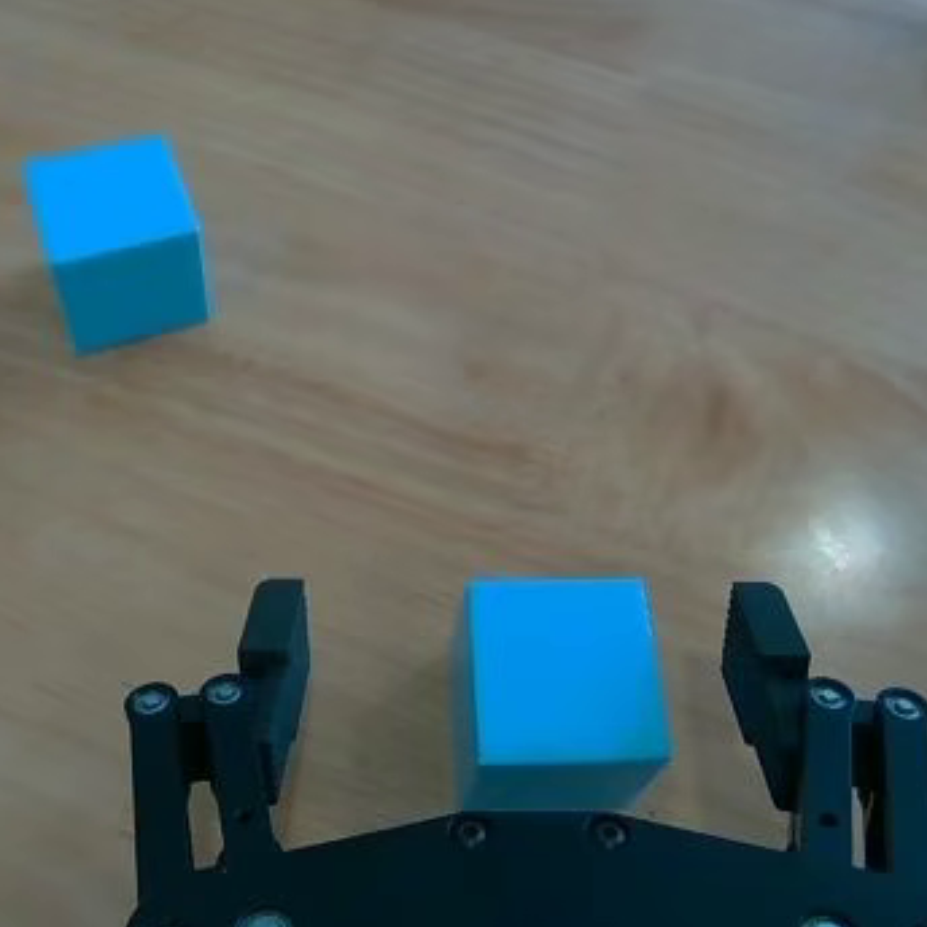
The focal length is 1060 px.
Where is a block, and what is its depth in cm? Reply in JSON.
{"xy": [119, 227], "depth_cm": 21.2}
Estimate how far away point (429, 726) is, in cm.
18.8
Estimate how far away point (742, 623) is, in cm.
16.8
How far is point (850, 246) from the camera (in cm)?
27.1
